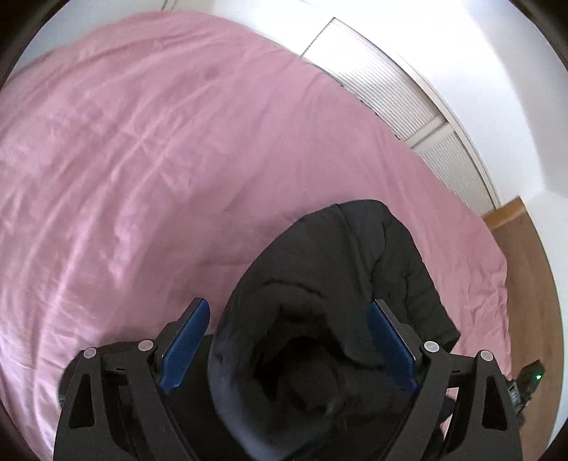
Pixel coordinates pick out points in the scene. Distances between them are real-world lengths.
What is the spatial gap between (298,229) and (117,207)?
18.3cm

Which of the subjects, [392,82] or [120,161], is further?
[392,82]

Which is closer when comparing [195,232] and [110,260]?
[110,260]

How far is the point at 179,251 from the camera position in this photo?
19.0cm

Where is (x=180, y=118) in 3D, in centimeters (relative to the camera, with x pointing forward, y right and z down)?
(24.5, -15.0, -17.1)

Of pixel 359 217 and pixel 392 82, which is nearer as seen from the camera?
pixel 359 217

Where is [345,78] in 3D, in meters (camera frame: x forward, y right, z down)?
(0.769, 0.262, -0.733)

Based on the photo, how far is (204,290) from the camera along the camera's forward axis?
7.50 inches

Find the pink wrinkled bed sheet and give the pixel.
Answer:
(142, 160)

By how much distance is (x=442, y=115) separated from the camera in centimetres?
73.1

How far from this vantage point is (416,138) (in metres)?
0.89

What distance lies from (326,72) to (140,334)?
1.09 m

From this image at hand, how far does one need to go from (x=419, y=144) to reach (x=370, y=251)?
986mm

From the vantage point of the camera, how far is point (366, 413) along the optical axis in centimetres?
17.6

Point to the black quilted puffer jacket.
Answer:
(337, 284)

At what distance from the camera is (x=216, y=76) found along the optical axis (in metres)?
0.32

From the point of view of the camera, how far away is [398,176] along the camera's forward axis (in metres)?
0.52

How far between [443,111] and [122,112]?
1161mm

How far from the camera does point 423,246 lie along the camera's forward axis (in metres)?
0.46
